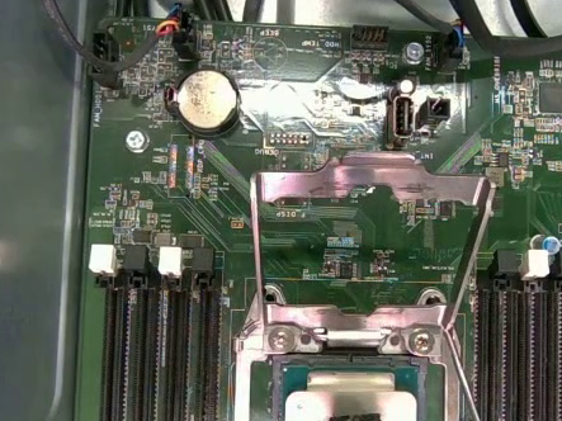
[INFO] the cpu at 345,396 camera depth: 16.0 cm
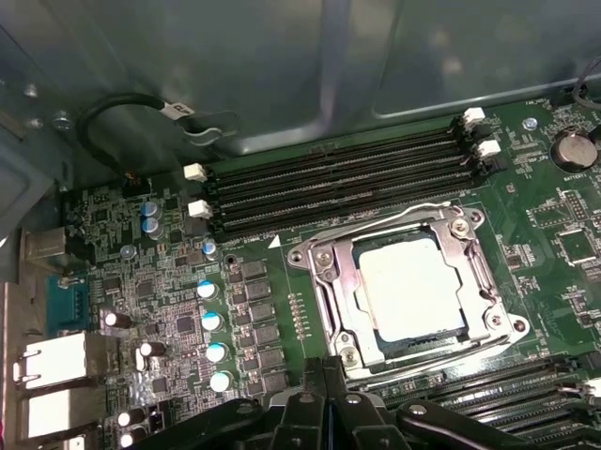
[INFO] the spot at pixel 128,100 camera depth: 15.0 cm
